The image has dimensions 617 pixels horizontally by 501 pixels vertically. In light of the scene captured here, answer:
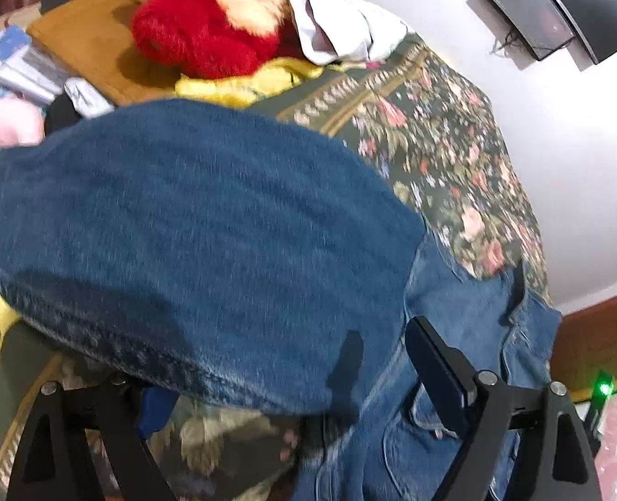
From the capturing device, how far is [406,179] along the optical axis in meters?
0.28

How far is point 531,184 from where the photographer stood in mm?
1224

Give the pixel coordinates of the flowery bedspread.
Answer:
(439,132)

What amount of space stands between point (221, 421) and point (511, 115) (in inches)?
63.89

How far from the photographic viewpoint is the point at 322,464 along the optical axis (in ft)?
0.42

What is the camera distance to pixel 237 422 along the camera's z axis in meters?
0.11

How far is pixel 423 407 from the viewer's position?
0.592ft

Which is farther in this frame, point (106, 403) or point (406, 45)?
point (406, 45)

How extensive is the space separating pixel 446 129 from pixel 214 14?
42.0 cm

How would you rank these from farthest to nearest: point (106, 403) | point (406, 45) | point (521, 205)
point (521, 205), point (406, 45), point (106, 403)

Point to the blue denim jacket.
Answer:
(194, 233)

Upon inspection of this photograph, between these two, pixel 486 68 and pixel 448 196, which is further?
pixel 486 68

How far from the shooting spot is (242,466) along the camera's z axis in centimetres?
10.5

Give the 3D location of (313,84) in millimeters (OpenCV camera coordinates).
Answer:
(5, -148, 220)

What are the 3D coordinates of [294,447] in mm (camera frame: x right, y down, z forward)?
(-7, 106, 124)

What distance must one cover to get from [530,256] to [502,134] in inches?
46.07

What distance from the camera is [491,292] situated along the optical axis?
286mm

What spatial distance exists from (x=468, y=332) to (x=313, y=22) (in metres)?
0.44

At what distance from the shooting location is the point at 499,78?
0.93 meters
